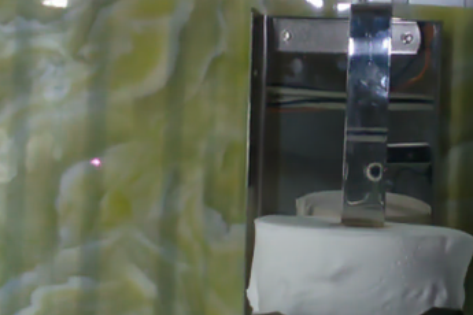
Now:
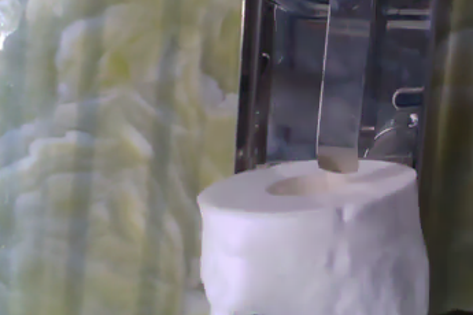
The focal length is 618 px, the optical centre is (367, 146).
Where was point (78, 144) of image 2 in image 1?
[82, 289]
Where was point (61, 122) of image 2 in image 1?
[62, 268]
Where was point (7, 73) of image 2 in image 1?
[7, 222]
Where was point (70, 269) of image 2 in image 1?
out of view
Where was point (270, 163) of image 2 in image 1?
hidden
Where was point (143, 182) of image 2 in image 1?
out of view
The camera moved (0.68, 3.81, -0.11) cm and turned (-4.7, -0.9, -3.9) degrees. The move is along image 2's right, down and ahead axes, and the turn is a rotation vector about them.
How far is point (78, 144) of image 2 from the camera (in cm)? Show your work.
In image 1: (82, 289)
Lens distortion: small
Corrected for the turn = (82, 289) rotated by (4.7, 0.9, 3.9) degrees = (90, 217)
Shift in y = 217 - 144 = 73 px
Pixels from centre = 217 - 146 = 71 px
Depth = (focal length × move down - pixels from centre × move ahead) / shift = (618 × 3.81 - 71 × (-0.11)) / 73 = (2354.58 - (-7.81)) / 73 = 2362.39 / 73 = 32.4 cm
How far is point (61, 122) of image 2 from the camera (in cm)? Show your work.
In image 1: (62, 268)
Lens distortion: small
Corrected for the turn = (62, 268) rotated by (4.7, 0.9, 3.9) degrees = (72, 195)
Shift in y = 195 - 122 = 73 px
Pixels from centre = 195 - 146 = 49 px
Depth = (focal length × move down - pixels from centre × move ahead) / shift = (618 × 3.81 - 49 × (-0.11)) / 73 = (2354.58 - (-5.39)) / 73 = 2359.97 / 73 = 32.3 cm
